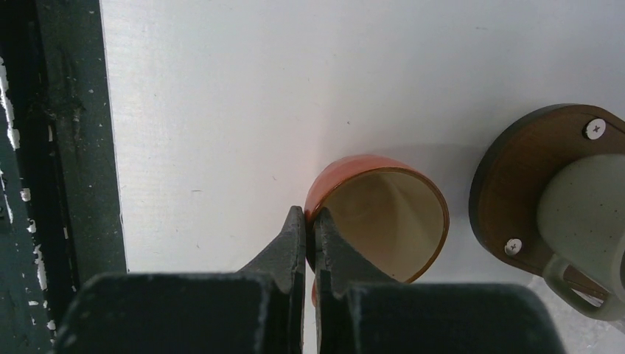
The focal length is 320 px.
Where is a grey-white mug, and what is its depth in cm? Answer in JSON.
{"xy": [580, 217], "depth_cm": 14.7}
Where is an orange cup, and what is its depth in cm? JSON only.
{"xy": [382, 199], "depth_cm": 16.8}
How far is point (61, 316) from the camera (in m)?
0.18
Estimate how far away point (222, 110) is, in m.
0.16
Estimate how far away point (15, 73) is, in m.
0.14
